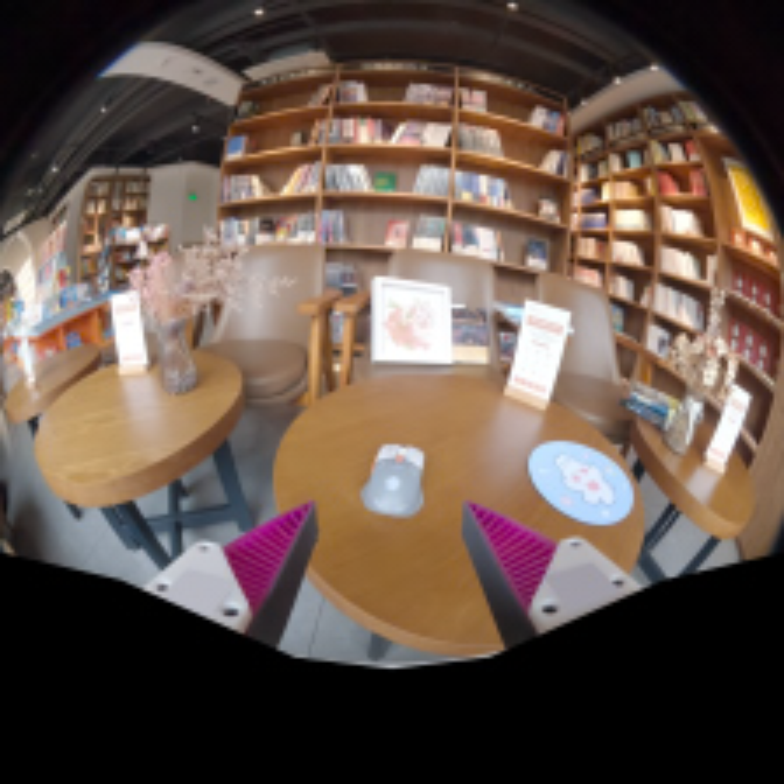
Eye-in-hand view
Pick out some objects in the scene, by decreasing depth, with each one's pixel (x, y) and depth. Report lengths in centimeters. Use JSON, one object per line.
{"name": "book", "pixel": [397, 232], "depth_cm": 198.9}
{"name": "book", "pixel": [537, 253], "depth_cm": 185.2}
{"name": "book", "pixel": [383, 180], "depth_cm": 178.2}
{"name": "brown leather chair", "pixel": [278, 337], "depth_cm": 117.6}
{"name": "brown leather chair", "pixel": [470, 281], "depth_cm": 115.4}
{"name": "book", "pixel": [470, 344], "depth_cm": 108.9}
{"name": "brown leather chair", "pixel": [589, 383], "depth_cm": 106.5}
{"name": "white framed picture", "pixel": [411, 320], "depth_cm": 102.9}
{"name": "white sign card", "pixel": [544, 327], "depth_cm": 56.7}
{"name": "glass vase", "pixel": [176, 365], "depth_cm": 49.7}
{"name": "round blue mouse pad", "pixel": [582, 484], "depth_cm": 38.6}
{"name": "gray computer mouse", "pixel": [393, 488], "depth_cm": 32.7}

